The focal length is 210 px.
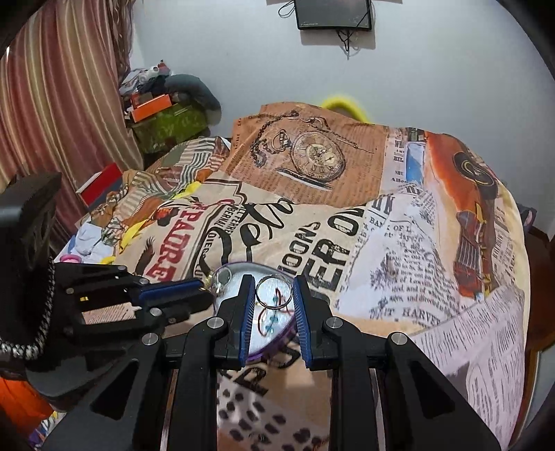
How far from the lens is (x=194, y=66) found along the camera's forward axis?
1.215 m

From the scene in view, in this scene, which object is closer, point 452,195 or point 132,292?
point 132,292

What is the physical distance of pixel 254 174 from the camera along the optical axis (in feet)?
1.486

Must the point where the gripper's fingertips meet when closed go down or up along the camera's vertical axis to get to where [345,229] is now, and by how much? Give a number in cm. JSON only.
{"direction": "up", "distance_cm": 3.7}

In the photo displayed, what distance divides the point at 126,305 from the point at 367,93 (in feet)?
4.409

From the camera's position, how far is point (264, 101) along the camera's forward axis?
1264 millimetres

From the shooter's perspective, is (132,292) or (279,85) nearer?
(132,292)

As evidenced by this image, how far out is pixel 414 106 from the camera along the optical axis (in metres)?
0.846

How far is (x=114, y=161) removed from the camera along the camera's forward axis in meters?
1.334

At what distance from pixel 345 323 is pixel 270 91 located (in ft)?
4.768

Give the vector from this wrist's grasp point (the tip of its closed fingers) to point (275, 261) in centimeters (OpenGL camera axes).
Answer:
(0.5, 0.0, -11.7)

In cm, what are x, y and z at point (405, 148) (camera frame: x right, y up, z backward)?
(38.2, 22.9, -48.9)

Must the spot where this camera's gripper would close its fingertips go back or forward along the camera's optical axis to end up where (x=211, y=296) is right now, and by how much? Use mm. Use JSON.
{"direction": "forward", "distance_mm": 25}

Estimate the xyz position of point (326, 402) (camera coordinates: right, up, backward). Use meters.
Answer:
(0.041, -0.127, -0.115)

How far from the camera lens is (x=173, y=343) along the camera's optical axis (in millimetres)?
68

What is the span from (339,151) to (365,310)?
400 mm

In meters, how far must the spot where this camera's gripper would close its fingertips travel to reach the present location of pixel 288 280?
0.076

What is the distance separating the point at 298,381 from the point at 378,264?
15.4 cm

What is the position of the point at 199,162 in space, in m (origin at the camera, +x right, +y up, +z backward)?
(-0.324, 0.306, -0.904)

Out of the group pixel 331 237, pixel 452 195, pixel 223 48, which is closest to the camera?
pixel 331 237

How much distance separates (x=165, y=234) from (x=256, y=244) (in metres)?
0.135

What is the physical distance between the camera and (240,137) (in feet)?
1.682

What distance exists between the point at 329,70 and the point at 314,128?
0.829 metres

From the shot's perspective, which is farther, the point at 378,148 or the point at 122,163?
the point at 122,163

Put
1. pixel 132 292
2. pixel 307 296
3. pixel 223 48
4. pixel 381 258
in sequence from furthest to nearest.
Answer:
pixel 223 48 → pixel 381 258 → pixel 132 292 → pixel 307 296

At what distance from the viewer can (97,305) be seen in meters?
0.111

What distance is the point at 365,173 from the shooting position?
45.1cm
